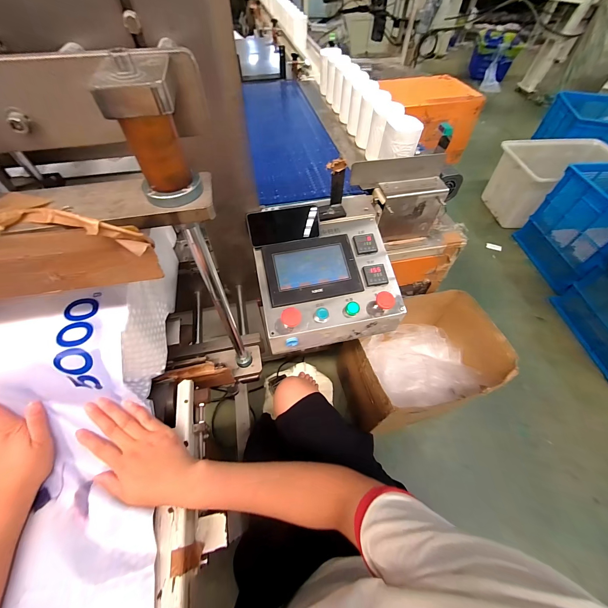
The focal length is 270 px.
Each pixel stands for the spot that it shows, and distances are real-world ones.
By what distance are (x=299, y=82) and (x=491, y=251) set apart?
5.337 ft

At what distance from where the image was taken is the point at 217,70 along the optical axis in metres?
0.40

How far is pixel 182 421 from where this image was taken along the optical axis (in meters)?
0.42

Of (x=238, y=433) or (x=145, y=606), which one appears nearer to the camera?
(x=145, y=606)

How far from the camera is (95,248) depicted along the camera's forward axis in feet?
0.82

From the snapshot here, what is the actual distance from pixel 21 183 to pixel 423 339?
1.29 m

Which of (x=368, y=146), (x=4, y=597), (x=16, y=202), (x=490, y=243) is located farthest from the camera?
(x=490, y=243)

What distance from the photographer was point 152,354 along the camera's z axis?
0.41 metres

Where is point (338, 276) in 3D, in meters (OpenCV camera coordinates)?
(0.079, -0.062, 0.605)

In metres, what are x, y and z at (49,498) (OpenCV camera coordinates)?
(-0.329, 0.252, 0.350)

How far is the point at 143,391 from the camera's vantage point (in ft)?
1.28

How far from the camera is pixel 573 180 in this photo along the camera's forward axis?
1.51m

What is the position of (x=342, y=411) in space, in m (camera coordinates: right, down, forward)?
(0.181, 0.505, 1.268)

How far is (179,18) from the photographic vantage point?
13.65 inches

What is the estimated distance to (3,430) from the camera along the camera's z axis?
34.8cm

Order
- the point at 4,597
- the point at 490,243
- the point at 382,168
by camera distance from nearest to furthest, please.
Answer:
the point at 4,597 → the point at 382,168 → the point at 490,243

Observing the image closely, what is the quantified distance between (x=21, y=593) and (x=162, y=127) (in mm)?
514

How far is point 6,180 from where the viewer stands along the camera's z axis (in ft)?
1.31

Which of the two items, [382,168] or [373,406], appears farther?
[373,406]

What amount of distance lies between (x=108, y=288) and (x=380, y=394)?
75.2 centimetres

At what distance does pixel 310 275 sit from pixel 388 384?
2.416 feet

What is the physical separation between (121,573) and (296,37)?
221.7 centimetres

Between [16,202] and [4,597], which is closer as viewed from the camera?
[16,202]
